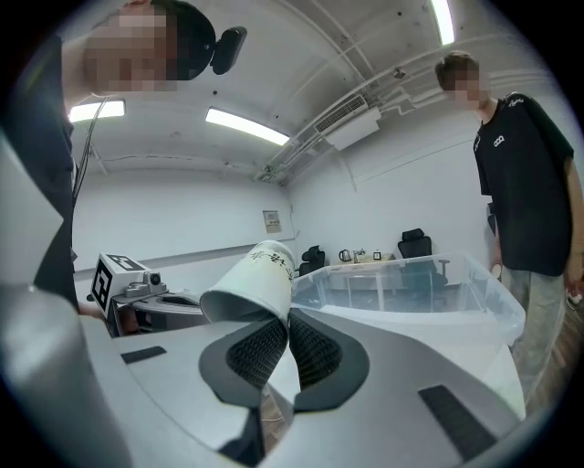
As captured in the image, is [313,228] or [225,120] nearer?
[225,120]

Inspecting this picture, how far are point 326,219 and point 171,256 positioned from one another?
117.10 inches

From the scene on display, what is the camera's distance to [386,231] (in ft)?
6.97

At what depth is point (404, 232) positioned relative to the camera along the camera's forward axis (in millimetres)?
1802

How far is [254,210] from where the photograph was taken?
9.499 feet

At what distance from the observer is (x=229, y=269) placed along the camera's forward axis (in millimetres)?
2331

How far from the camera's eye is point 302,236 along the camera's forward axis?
11.485 ft

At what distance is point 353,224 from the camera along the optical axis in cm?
254.7

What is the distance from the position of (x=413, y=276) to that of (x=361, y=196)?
236.3cm

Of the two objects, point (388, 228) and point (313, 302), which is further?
point (388, 228)

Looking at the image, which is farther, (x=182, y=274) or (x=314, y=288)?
(x=182, y=274)

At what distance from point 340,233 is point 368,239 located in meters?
0.57

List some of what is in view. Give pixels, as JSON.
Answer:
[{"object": "person", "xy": [525, 184]}, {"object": "cup", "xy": [254, 286]}]

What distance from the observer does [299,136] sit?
7.773ft

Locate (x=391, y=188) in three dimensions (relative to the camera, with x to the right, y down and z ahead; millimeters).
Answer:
(1717, -841, 1987)

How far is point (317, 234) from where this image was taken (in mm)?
3181

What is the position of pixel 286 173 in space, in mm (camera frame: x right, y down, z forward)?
(-95, -1642, 3314)

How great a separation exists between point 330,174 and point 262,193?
161.7 cm
